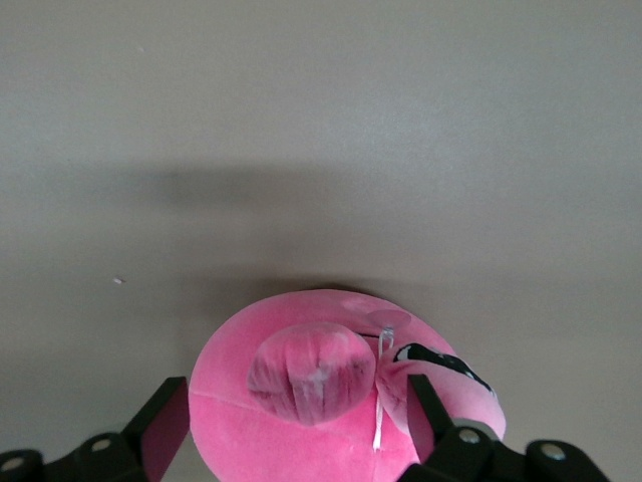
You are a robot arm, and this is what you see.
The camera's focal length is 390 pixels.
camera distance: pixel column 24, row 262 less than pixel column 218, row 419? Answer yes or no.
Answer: No.
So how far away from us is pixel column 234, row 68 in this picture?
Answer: ~279 millimetres.
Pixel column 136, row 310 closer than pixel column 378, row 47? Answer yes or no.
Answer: No.
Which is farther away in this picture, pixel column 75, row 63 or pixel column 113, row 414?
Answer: Pixel column 113, row 414.
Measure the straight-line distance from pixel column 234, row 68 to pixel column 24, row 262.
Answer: ~229 millimetres.
